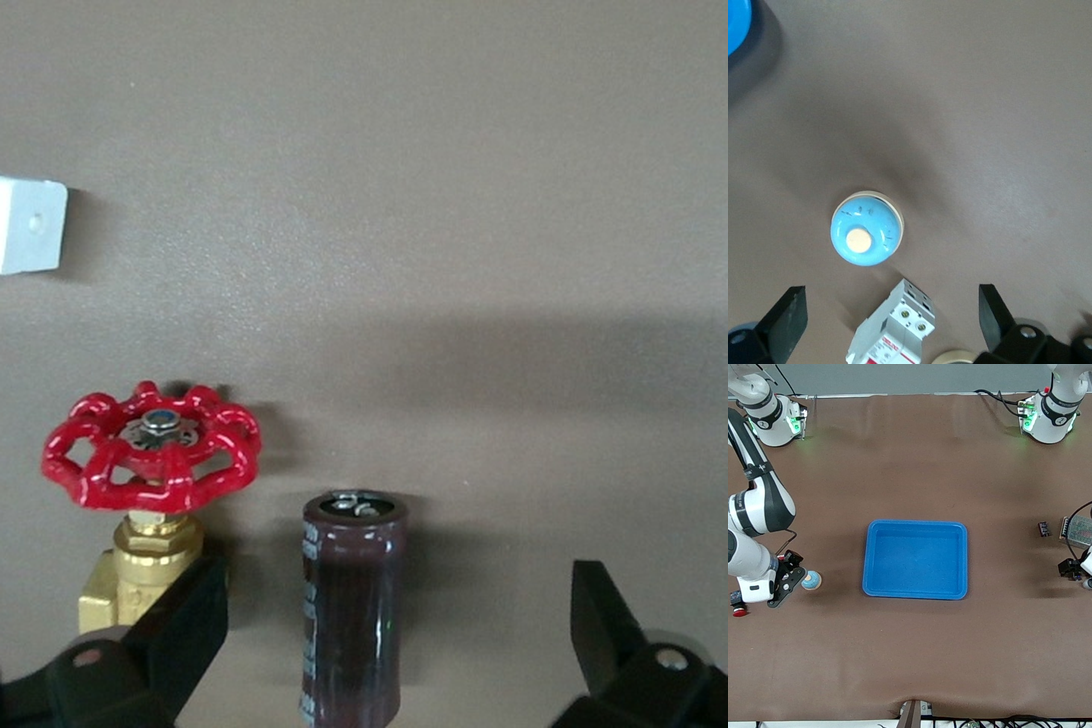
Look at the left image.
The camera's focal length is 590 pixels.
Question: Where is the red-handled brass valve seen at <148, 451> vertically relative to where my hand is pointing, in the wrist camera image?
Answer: 0.045 m up

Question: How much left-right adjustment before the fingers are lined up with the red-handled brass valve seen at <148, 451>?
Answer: 0.058 m to the left

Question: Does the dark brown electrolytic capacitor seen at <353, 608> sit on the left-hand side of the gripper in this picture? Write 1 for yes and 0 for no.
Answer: 1

